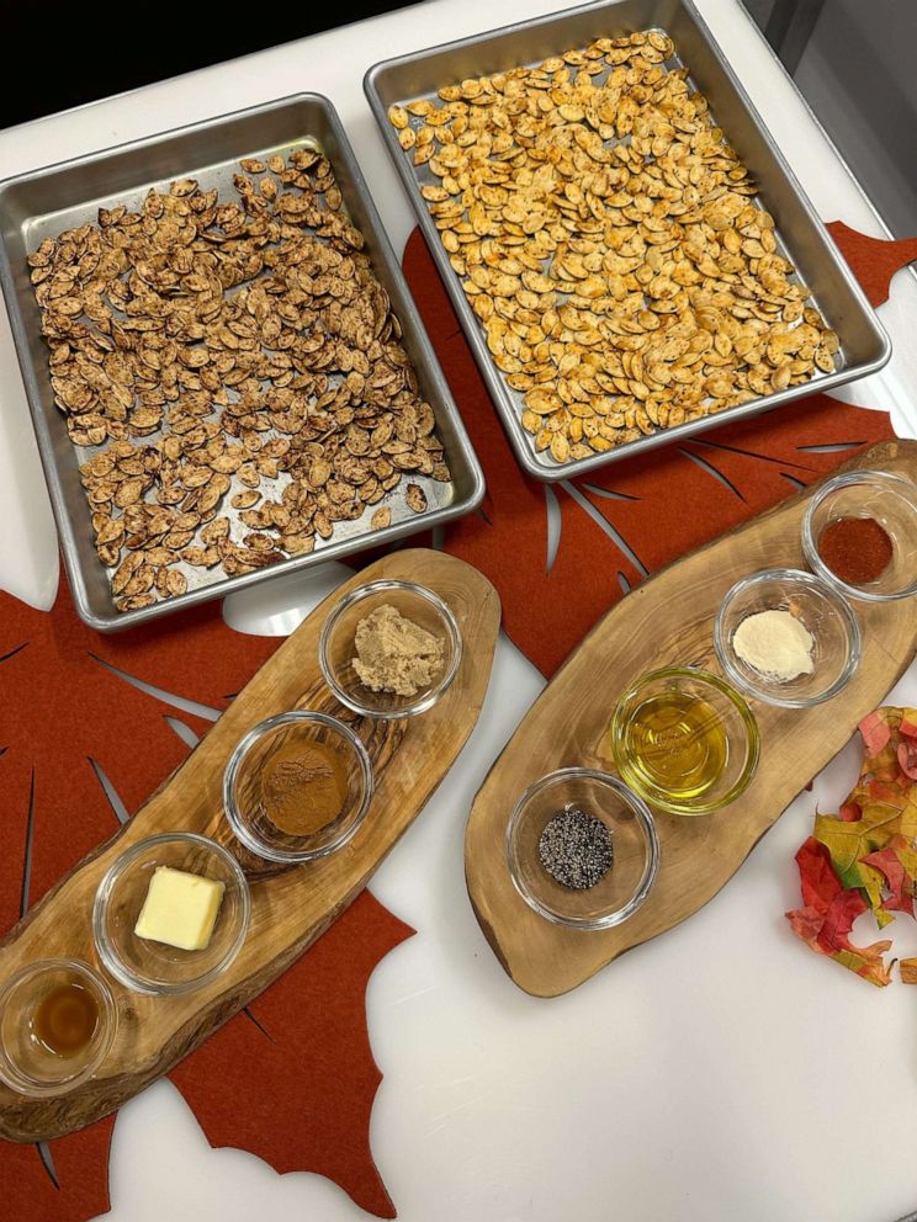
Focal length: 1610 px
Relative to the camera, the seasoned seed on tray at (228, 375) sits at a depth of 95.9 cm.
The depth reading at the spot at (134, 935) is 85.7 cm.
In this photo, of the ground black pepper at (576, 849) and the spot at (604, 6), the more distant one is the spot at (604, 6).
